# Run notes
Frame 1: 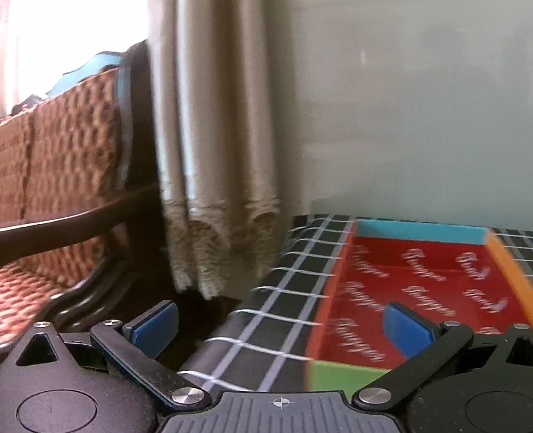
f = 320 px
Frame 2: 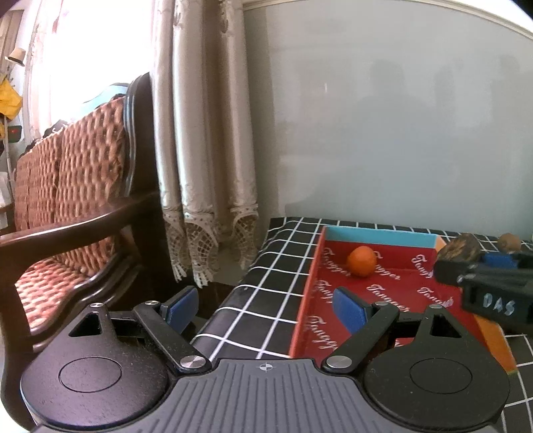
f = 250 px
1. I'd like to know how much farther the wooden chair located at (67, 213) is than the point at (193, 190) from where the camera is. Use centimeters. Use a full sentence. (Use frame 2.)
The depth of the wooden chair located at (67, 213) exceeds that of the point at (193, 190) by 16.8 cm.
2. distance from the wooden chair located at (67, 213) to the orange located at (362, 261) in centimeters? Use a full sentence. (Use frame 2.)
A straight line from the wooden chair located at (67, 213) to the orange located at (362, 261) would be 85.9 cm long.
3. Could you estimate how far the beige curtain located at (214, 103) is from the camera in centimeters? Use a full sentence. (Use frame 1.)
Relative to the camera, the beige curtain located at (214, 103) sits at a depth of 51.3 cm.
